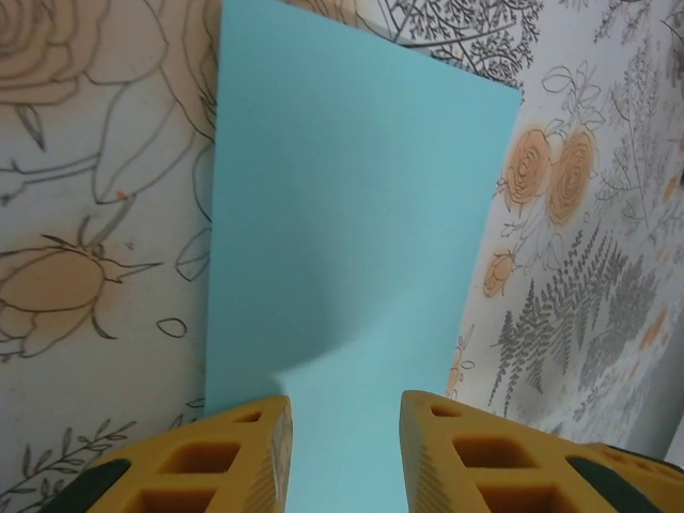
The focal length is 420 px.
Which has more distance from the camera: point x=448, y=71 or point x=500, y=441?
point x=448, y=71

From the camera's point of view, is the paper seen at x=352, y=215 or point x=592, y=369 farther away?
point x=592, y=369

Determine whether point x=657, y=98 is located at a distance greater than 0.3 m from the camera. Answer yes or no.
no

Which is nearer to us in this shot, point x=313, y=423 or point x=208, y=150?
point x=208, y=150

